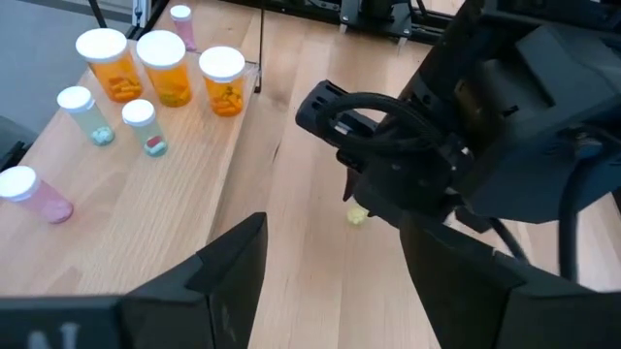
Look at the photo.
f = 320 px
Give the along-axis distance from the fingertip plane to the white cap at pixel <220, 61>. Round it.
Something like 24 cm.
Is the white cap at pixel <220, 61> left or right of the gripper, and by how much? Round it.
Maybe 10 cm to the left.
vertical distance from gripper axis to the white cap at pixel <220, 61> (gripper frame)? Round it.
Approximately 5 cm up.
